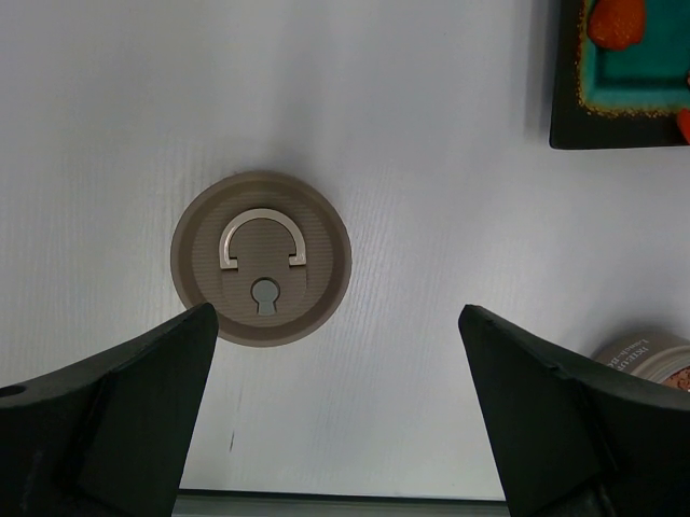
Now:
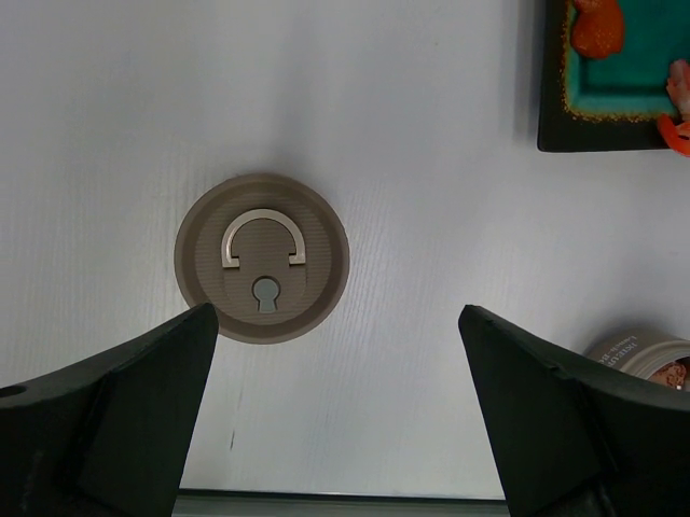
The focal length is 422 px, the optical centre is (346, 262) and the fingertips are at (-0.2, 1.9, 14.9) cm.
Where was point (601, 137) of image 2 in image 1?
[616, 133]
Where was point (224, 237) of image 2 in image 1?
[222, 237]
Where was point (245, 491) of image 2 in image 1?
[245, 491]
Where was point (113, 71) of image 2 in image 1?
[110, 63]
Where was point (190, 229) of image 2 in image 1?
[186, 229]
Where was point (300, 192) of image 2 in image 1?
[300, 191]
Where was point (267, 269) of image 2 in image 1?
[266, 270]
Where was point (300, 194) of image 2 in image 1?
[300, 193]
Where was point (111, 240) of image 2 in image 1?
[106, 240]
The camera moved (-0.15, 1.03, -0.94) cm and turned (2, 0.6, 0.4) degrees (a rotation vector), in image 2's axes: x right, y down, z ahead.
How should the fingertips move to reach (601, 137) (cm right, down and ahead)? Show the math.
Match in image 1: (616, 133)
Lens distortion: small
Without the rotation = (616, 133) rotated by (-2, -0.6, -0.4) degrees = (606, 148)
Parallax in y = 148 - 137 = 11 px
Pixels from centre = 148 - 262 = -114 px
Depth = (focal length * move down - pixels from centre * move ahead) / parallax = (422 * 1.03 - (-114) * (-0.94)) / 11 = (434.66 - 107.16) / 11 = 327.5 / 11 = 29.8 cm
Right of the camera ≈ 18.2 cm
Down from the camera ≈ -9.0 cm
Offset = (right, down, depth) - fingertips = (18.2, -9.0, 29.8) - (-0.2, 1.9, 14.9) = (18.4, -10.9, 14.9) cm
Between the fingers? no
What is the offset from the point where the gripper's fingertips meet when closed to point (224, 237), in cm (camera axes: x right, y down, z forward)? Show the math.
Match in image 1: (222, 237)
Lens distortion: small
Without the rotation = (222, 237) rotated by (-2, -0.6, -0.4) degrees = (217, 253)
Parallax in y = 253 - 237 = 16 px
Pixels from centre = 253 - 262 = -9 px
Depth = (focal length * move down - pixels from centre * move ahead) / parallax = (422 * 1.03 - (-9) * (-0.94)) / 16 = (434.66 - 8.46) / 16 = 426.2 / 16 = 26.6 cm
Right of the camera = (x - centre x) * depth / focal length = (224 - 346) * 26.6 / 422 = -7.7 cm
Down from the camera = (y - centre y) * depth / focal length = (237 - 262) * 26.6 / 422 = -1.6 cm
Offset = (right, down, depth) - fingertips = (-7.7, -1.6, 26.6) - (-0.2, 1.9, 14.9) = (-7.5, -3.5, 11.7) cm
Between the fingers? no
